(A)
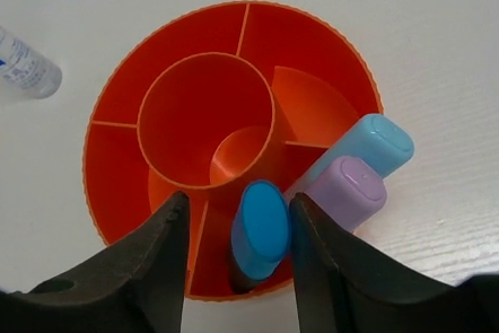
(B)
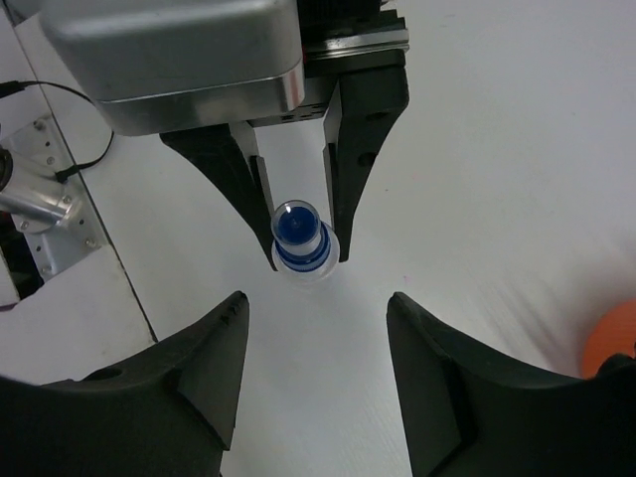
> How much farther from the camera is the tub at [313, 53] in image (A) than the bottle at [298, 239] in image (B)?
111 mm
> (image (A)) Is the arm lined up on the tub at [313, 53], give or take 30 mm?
no
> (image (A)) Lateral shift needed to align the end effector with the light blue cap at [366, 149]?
44 mm right
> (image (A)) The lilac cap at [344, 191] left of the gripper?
no
